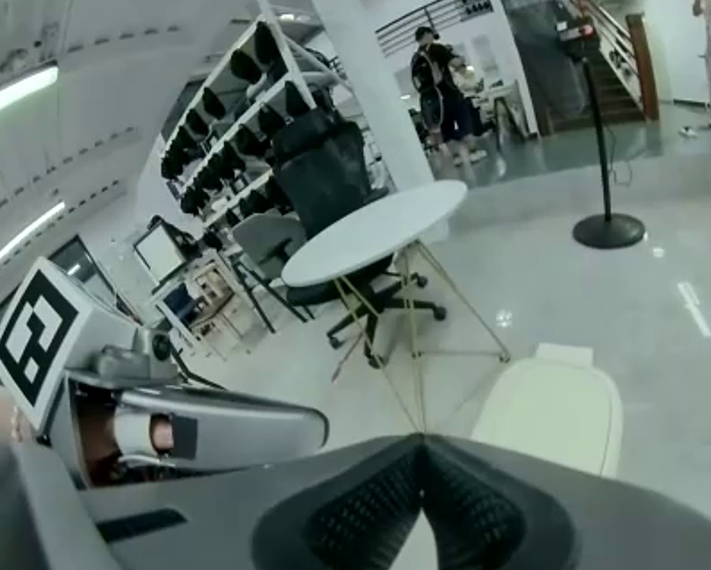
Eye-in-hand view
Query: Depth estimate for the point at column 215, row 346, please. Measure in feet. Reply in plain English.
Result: The point at column 215, row 346 has a depth from the camera of 8.5 ft.
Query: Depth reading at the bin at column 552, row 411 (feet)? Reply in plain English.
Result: By my estimate, the bin at column 552, row 411 is 1.0 ft from the camera.
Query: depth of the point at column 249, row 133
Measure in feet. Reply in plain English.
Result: The range from the camera to the point at column 249, row 133 is 5.5 ft.
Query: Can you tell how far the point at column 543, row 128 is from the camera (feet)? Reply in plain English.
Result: The point at column 543, row 128 lies at roughly 8.1 ft from the camera.
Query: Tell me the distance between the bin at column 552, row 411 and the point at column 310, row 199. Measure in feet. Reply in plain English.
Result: distance from the bin at column 552, row 411 to the point at column 310, row 199 is roughly 4.4 ft
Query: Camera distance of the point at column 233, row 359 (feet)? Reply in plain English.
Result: The estimated depth of the point at column 233, row 359 from the camera is 6.9 ft.
